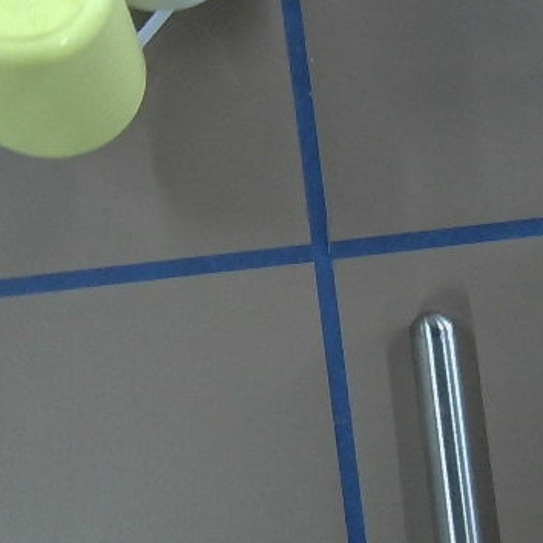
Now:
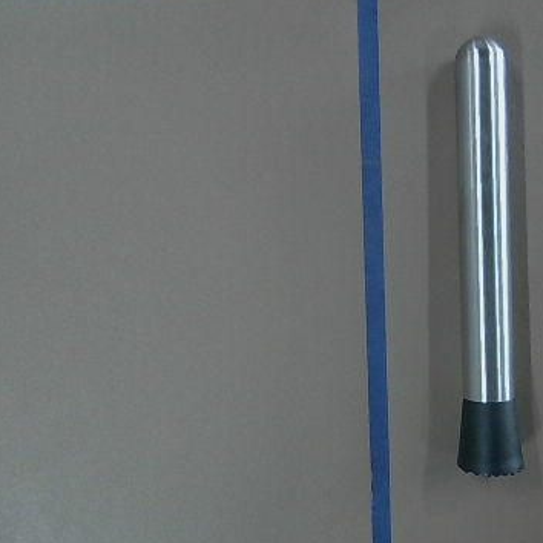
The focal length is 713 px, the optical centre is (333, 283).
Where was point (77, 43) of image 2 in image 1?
[63, 342]
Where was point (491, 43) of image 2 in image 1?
[441, 320]
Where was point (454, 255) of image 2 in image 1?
[426, 500]
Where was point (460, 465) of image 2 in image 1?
out of view
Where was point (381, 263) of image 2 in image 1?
[359, 512]
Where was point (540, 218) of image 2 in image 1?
[502, 459]
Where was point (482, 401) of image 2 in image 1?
out of view
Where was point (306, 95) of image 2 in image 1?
[276, 369]
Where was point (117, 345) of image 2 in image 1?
out of view
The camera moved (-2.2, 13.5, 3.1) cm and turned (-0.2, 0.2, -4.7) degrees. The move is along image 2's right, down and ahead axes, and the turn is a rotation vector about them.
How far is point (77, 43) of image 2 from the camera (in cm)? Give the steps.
Same point in image 1: (63, 342)
Lens distortion: small
With the camera's turn undone = (63, 342) rotated by (0.2, -0.2, 4.7) degrees = (56, 317)
Disparity in y = 317 - 43 = 274 px
Pixels from centre = 317 - 283 = 34 px
Depth = (focal length * move down - pixels from centre * move ahead) / disparity = (713 * 13.5 - 34 * 3.1) / 274 = (9625.5 - 105.4) / 274 = 9520.1 / 274 = 34.7 cm
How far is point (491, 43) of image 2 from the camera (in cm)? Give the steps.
Same point in image 1: (441, 320)
Lens distortion: small
With the camera's turn undone = (441, 320) rotated by (0.2, -0.2, 4.7) degrees = (435, 326)
Disparity in y = 326 - 43 = 283 px
Pixels from centre = 326 - 283 = 43 px
Depth = (focal length * move down - pixels from centre * move ahead) / disparity = (713 * 13.5 - 43 * 3.1) / 283 = (9625.5 - 133.3) / 283 = 9492.2 / 283 = 33.5 cm
